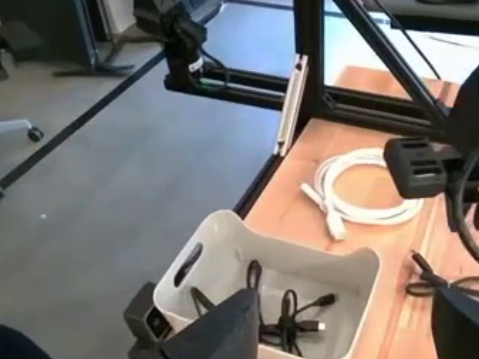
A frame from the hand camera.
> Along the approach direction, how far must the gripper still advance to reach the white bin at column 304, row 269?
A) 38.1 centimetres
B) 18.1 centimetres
A) 38.1 centimetres
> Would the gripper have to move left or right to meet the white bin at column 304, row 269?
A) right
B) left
B) left
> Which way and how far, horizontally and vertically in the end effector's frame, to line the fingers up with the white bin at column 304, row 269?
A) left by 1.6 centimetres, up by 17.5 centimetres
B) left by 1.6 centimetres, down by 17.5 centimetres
B) left by 1.6 centimetres, down by 17.5 centimetres
